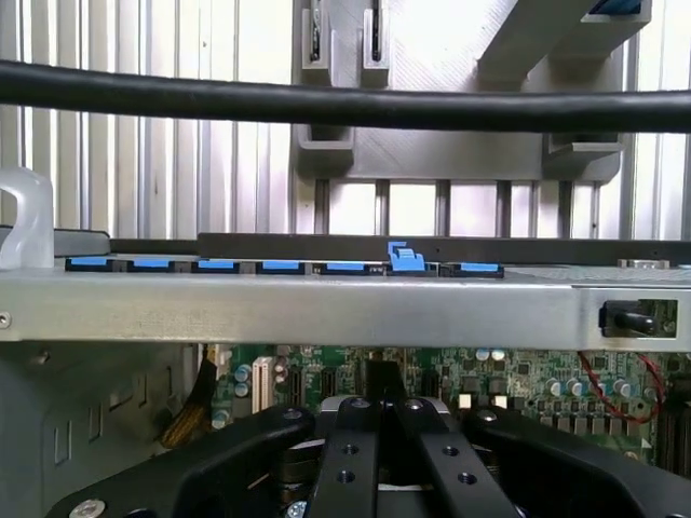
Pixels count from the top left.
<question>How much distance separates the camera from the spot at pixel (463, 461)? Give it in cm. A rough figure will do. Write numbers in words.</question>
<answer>Eight centimetres</answer>
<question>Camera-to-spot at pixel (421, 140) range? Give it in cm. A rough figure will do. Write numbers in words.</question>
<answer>Twenty-seven centimetres</answer>
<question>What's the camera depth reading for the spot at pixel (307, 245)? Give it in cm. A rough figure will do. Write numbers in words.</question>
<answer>Twenty-seven centimetres</answer>
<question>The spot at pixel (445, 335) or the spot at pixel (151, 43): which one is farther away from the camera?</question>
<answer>The spot at pixel (151, 43)</answer>
